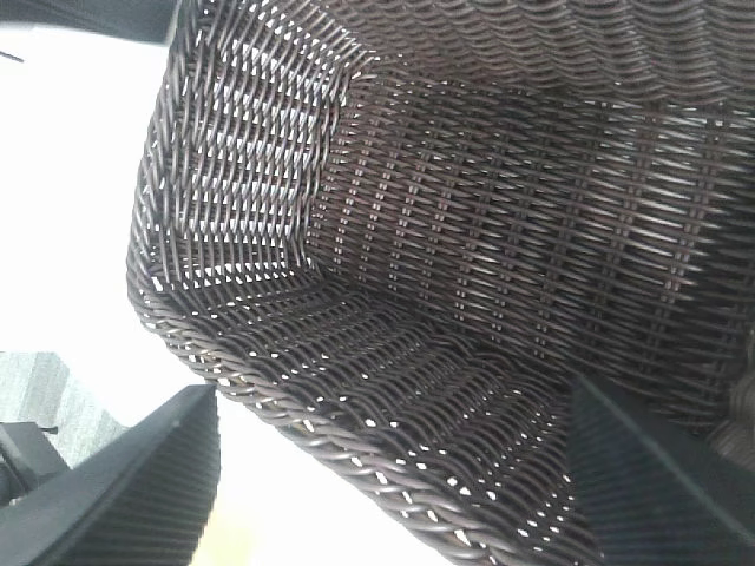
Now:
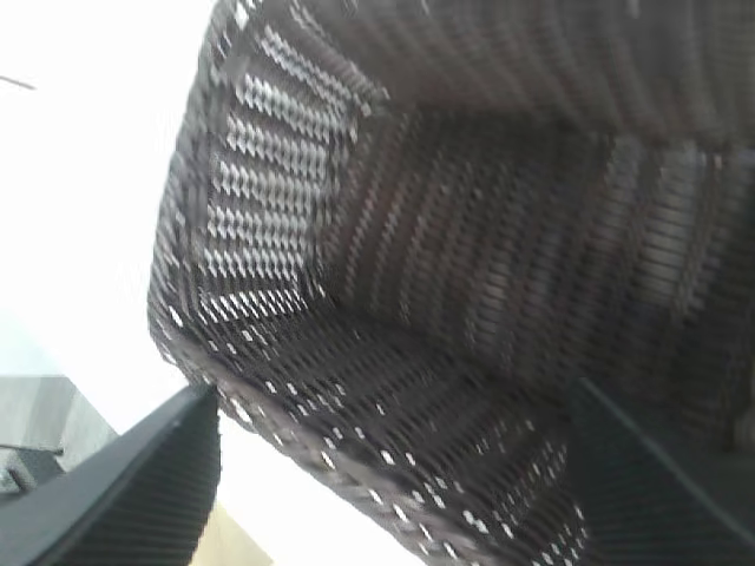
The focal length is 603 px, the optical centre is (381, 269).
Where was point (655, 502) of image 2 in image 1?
on the gripper
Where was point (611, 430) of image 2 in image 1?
on the gripper
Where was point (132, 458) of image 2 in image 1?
on the gripper
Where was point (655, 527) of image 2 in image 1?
on the gripper
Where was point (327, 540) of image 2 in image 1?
[320, 519]
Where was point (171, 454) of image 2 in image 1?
on the gripper
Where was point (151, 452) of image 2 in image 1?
on the gripper
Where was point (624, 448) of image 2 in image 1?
on the gripper
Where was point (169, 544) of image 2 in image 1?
on the gripper
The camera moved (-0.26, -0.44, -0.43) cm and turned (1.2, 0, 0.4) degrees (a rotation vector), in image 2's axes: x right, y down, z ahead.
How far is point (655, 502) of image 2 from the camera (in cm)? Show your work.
Match in image 1: it moves with the camera, so can't triangulate
Depth by eye ≈ 8.7 cm
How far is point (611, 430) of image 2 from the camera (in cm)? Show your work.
Match in image 1: it moves with the camera, so can't triangulate
Depth by eye ≈ 10.0 cm
